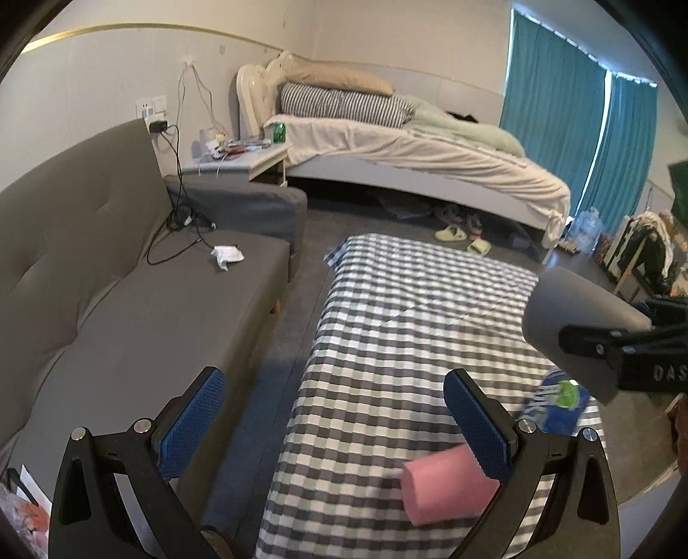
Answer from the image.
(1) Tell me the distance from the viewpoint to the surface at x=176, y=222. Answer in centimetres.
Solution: 80.2 cm
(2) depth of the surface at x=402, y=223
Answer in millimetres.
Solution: 1591 mm
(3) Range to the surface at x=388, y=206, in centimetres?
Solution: 170.8 cm
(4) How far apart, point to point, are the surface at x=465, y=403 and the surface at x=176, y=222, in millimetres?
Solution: 991 mm
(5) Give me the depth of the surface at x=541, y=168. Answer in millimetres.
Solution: 1224 mm
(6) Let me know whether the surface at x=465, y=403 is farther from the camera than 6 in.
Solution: no
